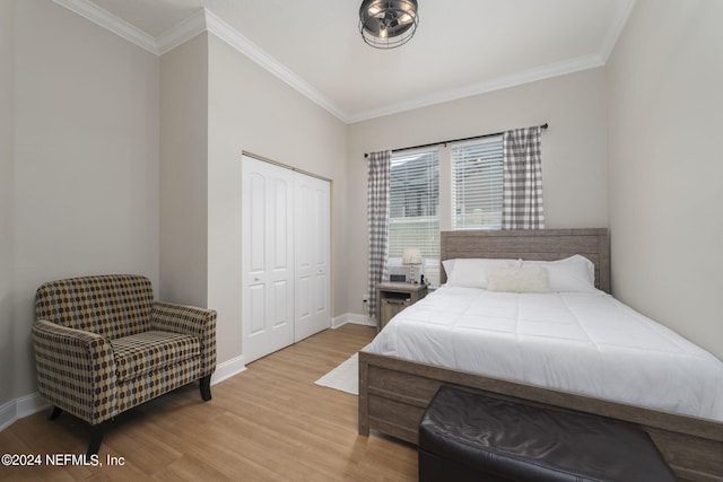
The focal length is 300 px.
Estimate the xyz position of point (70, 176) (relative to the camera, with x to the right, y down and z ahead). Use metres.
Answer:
(-2.22, -0.49, 2.27)

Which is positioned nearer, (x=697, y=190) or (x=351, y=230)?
(x=697, y=190)

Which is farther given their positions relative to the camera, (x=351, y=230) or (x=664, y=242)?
(x=351, y=230)

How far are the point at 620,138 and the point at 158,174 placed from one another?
167 inches

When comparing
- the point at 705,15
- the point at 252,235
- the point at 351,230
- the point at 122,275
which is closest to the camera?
the point at 705,15

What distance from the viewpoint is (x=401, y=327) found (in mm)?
1776

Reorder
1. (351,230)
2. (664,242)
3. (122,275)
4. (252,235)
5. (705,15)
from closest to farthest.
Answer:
1. (705,15)
2. (664,242)
3. (122,275)
4. (252,235)
5. (351,230)

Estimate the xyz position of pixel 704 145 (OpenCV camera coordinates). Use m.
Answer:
(1.71, -0.48, 1.48)

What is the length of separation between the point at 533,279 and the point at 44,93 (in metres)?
4.16

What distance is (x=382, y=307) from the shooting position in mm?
3697

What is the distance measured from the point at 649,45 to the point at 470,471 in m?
2.89

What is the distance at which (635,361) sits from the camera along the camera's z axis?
128 centimetres

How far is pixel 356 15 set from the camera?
2.43 metres

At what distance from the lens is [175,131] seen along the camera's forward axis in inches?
107

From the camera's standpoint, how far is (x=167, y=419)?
2012 millimetres

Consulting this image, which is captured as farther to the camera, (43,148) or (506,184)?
(506,184)

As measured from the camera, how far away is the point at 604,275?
9.58ft

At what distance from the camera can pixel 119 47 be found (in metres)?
2.55

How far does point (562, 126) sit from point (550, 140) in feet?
0.55

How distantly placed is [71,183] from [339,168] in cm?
284

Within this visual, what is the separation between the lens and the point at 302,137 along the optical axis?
3.58 m

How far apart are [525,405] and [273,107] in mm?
3301

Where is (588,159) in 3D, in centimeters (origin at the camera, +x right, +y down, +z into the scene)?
(234, -84, 307)
